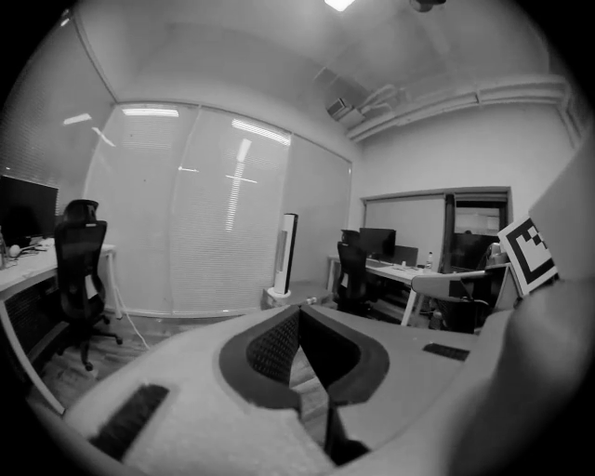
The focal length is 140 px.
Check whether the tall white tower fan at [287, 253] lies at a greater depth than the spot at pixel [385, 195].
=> no
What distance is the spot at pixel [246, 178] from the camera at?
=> 4.8 ft
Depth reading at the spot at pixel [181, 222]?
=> 3.8 ft
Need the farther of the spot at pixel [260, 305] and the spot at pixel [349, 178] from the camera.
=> the spot at pixel [349, 178]
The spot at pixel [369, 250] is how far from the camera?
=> 6.6 ft
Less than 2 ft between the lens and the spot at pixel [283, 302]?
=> no
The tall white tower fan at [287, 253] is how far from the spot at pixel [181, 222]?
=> 3.7 ft
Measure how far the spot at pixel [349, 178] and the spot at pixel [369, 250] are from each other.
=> 4.1 ft
